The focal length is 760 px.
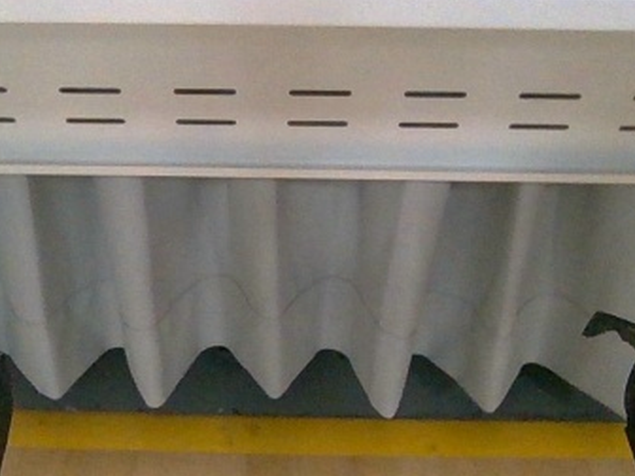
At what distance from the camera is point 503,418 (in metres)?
0.86

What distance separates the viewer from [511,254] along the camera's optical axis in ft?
2.44

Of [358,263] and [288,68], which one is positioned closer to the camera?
[288,68]

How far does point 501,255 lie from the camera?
2.486 ft

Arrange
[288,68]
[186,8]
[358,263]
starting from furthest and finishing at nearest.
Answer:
[358,263] → [288,68] → [186,8]

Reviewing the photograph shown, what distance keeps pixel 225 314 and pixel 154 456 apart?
0.539ft

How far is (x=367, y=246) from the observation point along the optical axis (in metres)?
0.74

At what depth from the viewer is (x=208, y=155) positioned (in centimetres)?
58.3

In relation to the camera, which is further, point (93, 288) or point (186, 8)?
point (93, 288)

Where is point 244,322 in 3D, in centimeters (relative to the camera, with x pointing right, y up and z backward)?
(-7.7, -8.8, -79.6)

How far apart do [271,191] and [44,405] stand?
0.38 m

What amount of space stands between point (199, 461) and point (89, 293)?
0.688 ft

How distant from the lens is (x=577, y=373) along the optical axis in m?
0.83

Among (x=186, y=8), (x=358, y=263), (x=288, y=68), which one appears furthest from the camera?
(x=358, y=263)

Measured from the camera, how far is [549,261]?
0.79m

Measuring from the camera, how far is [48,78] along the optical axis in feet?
1.74

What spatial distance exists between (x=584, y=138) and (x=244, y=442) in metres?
0.46

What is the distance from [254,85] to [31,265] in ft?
1.00

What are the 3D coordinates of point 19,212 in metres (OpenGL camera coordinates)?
(-0.272, 0.023, -0.667)

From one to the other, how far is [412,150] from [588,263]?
10.83 inches

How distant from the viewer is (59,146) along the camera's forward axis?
566 mm

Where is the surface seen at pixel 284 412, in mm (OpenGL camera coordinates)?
(-38, -192, -843)

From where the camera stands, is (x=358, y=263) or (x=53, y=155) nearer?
(x=53, y=155)
